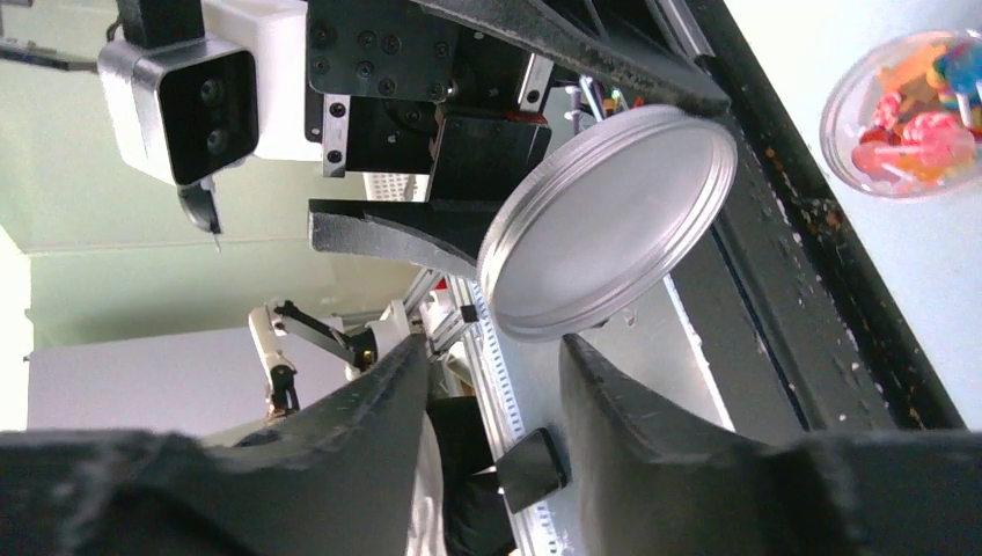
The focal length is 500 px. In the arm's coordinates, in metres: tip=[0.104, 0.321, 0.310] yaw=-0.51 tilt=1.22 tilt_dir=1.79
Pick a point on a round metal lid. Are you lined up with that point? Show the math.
Round metal lid: at (608, 213)
Going straight down, the gripper lands at: (939, 280)
Offset right in the picture ≈ 0.013 m, ignoring height (the point only appears left of the landing spot because of the viewpoint)
Offset up in the picture ≈ 0.037 m
Picture right, in the arm's axes = (cos(yaw), sin(yaw)) = (cos(-0.51), sin(-0.51)) = (0.873, -0.488)
Picture up, in the arm's axes = (-sin(yaw), cos(yaw)) = (0.488, 0.873)
Move = offset right · picture right + offset up · picture up = 0.013 · (0.873, -0.488) + 0.037 · (0.488, 0.873) = (0.029, 0.026) m
New position = tip + move = (0.104, 0.321) + (0.029, 0.026) = (0.133, 0.347) m
Length of the move = √(0.029² + 0.026²) = 0.039 m
Lined up (within 0.02 m)? 0.039 ≥ 0.02, so no
